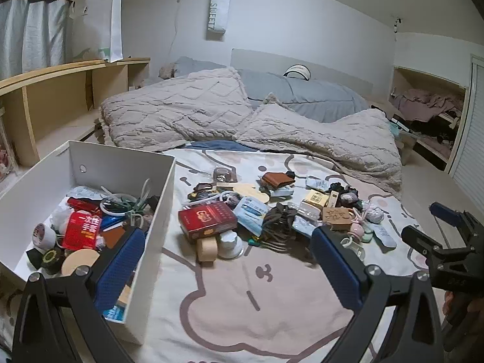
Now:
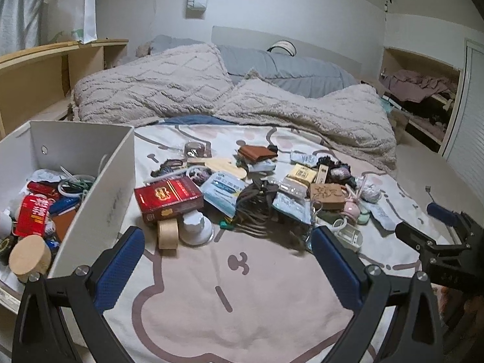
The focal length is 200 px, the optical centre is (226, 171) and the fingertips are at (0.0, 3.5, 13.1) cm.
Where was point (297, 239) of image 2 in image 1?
[311, 254]
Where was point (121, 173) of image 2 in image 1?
[167, 197]
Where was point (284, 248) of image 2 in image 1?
[300, 261]
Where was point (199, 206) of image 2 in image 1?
[233, 226]
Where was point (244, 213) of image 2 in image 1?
[269, 232]
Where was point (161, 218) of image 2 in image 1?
[203, 236]
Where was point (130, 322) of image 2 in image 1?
[178, 320]
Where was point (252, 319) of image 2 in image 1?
[275, 317]
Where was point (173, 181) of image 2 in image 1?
[211, 206]
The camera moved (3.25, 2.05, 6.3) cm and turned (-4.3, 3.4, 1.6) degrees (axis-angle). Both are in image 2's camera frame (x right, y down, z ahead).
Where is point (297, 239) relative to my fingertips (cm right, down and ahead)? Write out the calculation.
Match in image 1: (311, 254)
Lens distortion: too large to triangulate
Depth by eye ≈ 28.3 cm
Right of the camera ≈ 10.9 cm
Down from the camera ≈ 10.5 cm
From the fingertips = (right, down, depth) - fingertips = (10.9, 10.5, 28.3) - (0.0, 3.5, 13.1) = (10.9, 7.0, 15.2) cm
Between the fingers? no
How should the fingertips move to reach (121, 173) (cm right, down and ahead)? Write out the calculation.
Match in image 1: (167, 197)
Lens distortion: too large to triangulate
Depth by eye ≈ 25.2 cm
Right of the camera ≈ -14.7 cm
Down from the camera ≈ 0.3 cm
From the fingertips = (right, down, depth) - fingertips = (-14.7, 0.3, 25.2) - (0.0, 3.5, 13.1) = (-14.7, -3.2, 12.1) cm
Between the fingers? no
